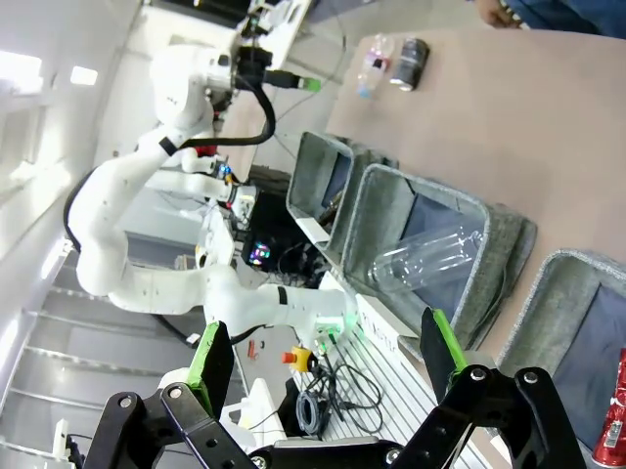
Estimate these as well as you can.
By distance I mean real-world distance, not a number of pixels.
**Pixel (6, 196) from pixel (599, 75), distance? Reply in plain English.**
roughly 346.3 cm

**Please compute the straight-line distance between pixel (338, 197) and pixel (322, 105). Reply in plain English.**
Looks like 161.5 cm.

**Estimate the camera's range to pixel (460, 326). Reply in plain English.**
Roughly 41.0 cm.

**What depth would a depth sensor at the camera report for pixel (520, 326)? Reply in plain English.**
32.0 cm, roughly.

